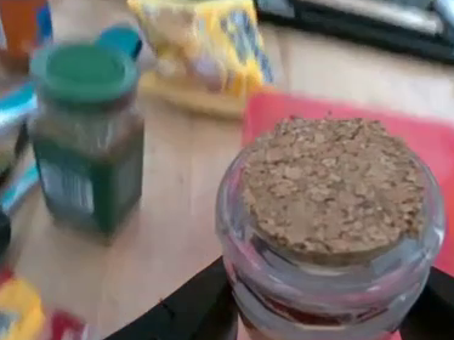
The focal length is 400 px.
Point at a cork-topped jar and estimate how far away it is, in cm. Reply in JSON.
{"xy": [329, 244], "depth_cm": 6.0}
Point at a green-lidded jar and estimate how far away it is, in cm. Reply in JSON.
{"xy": [84, 135], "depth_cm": 18.1}
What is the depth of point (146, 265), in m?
0.240
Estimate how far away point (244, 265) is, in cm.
6.7
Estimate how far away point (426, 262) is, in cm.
6.6
